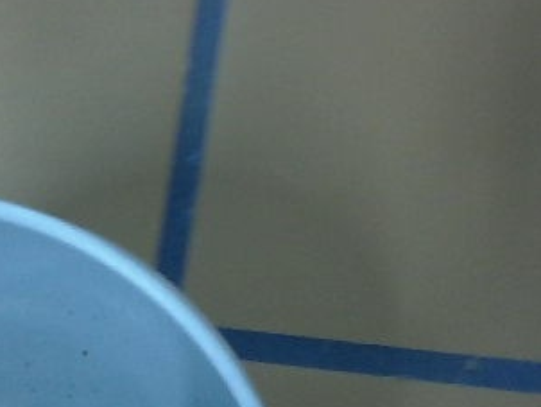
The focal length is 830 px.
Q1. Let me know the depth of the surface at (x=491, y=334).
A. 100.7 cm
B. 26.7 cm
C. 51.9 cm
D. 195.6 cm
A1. B.

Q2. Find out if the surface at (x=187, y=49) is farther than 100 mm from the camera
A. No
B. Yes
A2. B.

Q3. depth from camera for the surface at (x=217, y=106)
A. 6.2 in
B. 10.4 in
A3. B.

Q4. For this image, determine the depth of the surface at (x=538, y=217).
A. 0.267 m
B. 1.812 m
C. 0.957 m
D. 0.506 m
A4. A.

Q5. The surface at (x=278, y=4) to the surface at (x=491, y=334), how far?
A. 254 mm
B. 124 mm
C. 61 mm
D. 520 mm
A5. B.

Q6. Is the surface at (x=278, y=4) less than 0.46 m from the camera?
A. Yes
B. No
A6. A.

